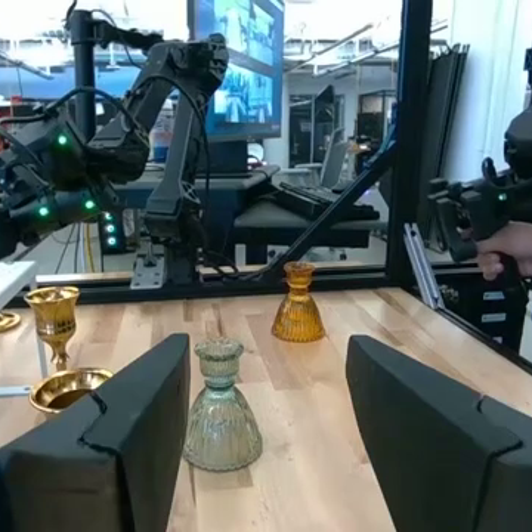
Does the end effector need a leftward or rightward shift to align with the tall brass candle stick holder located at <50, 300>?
Left.
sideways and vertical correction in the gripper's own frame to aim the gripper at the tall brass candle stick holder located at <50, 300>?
It's 13.7 cm left and 8.2 cm down in the gripper's frame.
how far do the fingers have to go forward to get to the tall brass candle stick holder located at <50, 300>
Something like 21.7 cm.
